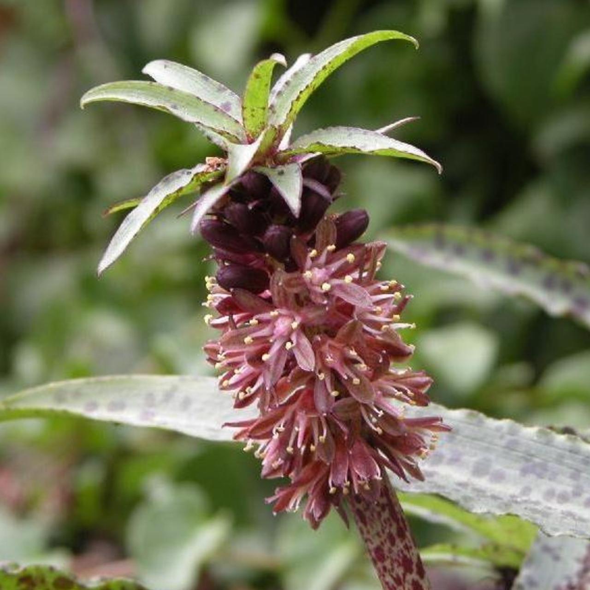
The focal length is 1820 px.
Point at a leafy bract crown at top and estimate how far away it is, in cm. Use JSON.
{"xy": [246, 131], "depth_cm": 27.1}
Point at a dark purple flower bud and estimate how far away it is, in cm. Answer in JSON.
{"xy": [226, 236], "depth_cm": 27.5}
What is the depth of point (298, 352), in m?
0.275
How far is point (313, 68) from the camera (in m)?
0.270
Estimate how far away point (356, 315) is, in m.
0.278
